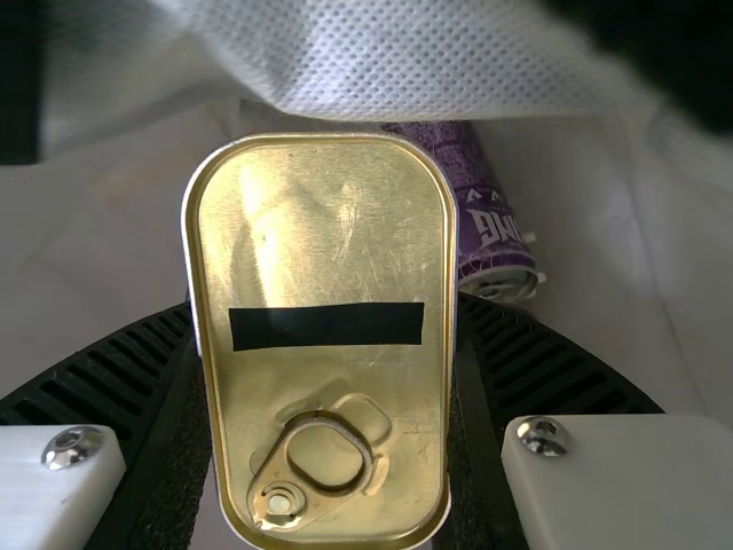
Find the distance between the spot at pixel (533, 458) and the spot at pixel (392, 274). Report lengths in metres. 0.044 metres
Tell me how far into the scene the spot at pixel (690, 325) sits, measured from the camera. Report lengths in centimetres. 23.1 centimetres
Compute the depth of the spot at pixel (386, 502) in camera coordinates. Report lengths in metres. 0.100 metres
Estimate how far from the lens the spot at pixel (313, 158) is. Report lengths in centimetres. 8.8 centimetres
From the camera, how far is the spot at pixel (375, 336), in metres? 0.094 metres
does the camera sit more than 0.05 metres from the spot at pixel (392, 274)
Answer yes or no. yes
